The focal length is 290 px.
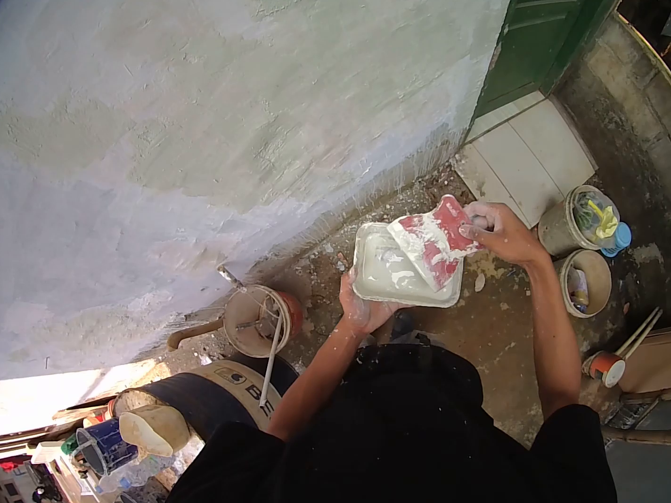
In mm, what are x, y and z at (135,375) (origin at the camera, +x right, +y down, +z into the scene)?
(-1440, 854, 1538)

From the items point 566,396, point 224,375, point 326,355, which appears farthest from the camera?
point 224,375

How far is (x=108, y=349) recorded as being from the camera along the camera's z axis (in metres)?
0.992

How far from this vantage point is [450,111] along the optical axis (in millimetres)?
950

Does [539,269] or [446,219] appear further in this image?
[446,219]

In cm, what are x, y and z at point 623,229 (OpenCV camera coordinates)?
(164.5, -14.0, 103.1)

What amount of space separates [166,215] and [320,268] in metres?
1.014

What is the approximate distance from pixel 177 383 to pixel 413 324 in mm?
1104

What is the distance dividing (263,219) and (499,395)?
1459 mm

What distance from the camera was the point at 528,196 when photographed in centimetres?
134.9

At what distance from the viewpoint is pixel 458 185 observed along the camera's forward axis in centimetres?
146.1

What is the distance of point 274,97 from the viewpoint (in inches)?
20.08

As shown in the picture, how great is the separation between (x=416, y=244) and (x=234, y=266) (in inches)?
36.28

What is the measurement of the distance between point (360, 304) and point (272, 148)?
0.440 metres

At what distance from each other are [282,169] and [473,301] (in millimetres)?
1172

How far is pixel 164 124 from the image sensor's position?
40.8 cm

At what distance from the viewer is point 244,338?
4.263ft

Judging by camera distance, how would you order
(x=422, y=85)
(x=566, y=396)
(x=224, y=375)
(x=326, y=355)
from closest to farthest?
(x=566, y=396), (x=326, y=355), (x=422, y=85), (x=224, y=375)

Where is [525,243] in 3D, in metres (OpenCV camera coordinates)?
(0.246, -0.012, 0.316)

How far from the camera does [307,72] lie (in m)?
0.494

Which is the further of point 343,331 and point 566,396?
point 343,331

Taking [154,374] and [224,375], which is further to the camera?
[154,374]

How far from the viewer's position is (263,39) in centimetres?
37.1
